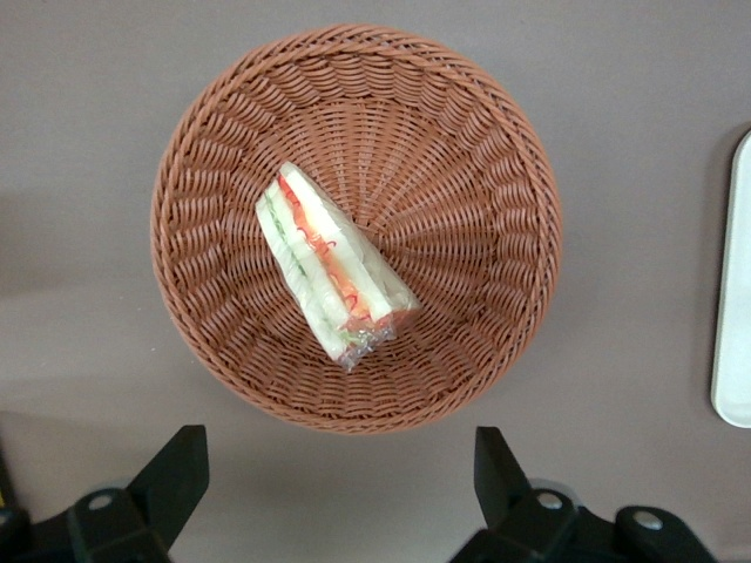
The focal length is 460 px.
Query: In this picture, how far from the camera is the basket? Tell me briefly.
Result: About 0.348 meters from the camera.
Query: Would you mind estimating how wide the basket is? Tell me briefly.
Result: Just about 0.286 meters.
